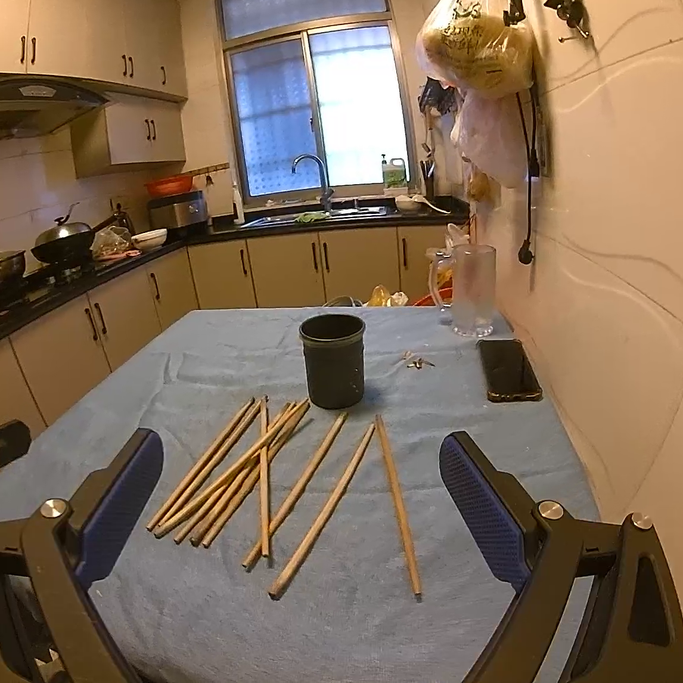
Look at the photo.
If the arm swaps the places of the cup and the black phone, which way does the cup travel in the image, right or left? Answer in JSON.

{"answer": "right"}

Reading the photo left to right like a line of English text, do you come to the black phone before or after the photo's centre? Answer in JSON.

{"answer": "after"}

